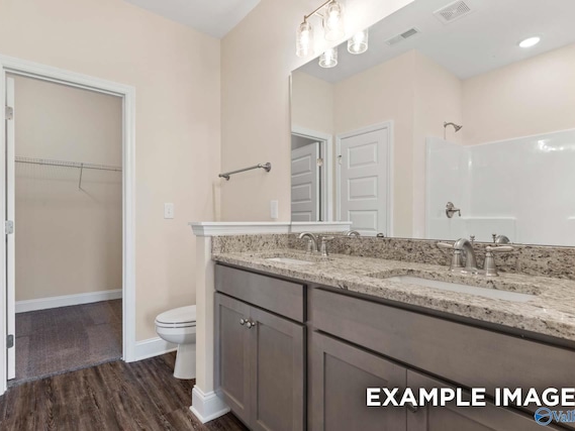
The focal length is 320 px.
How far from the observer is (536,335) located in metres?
0.69

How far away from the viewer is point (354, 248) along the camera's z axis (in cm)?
177

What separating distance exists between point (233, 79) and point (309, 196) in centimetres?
138

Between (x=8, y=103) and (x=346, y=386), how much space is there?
8.39ft

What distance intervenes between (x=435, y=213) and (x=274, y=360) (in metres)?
0.93

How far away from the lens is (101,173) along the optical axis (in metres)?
3.90

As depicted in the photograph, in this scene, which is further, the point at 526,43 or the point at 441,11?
the point at 441,11

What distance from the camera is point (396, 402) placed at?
3.03 ft

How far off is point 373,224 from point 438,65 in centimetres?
78

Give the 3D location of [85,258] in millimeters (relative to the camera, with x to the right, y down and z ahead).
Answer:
(-2406, 517, 3770)

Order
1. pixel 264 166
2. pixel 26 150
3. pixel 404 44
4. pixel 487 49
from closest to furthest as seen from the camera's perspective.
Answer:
1. pixel 487 49
2. pixel 404 44
3. pixel 264 166
4. pixel 26 150

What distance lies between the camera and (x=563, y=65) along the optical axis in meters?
1.11

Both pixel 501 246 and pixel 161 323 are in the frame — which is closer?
pixel 501 246

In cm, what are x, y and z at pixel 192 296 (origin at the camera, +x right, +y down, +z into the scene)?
(-81, 69, 272)

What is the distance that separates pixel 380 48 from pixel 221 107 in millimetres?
1642

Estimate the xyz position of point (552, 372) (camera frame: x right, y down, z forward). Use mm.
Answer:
(527, 314, 664)

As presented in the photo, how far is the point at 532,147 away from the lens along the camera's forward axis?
3.84 ft

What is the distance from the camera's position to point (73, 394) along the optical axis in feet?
6.24

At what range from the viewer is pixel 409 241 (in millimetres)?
1507

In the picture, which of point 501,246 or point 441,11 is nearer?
point 501,246

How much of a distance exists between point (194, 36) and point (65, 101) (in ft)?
6.37

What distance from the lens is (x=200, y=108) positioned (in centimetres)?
279

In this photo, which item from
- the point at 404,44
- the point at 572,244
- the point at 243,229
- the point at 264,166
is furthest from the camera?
the point at 264,166
